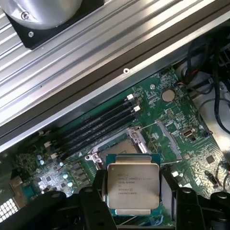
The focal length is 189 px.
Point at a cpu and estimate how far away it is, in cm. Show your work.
Position in the image: (132, 187)
Opposite edges: (131, 215), (133, 154)
Span in pixels = √((133 - 131)² + (215 - 154)²) = 61 px
True span ≈ 4.4 cm
Distance = focal length · true span / span in pixels = 189 · 4.4 / 61 = 13.6 cm
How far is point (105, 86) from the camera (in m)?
0.153
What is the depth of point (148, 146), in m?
0.303
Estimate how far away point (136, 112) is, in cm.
30.2
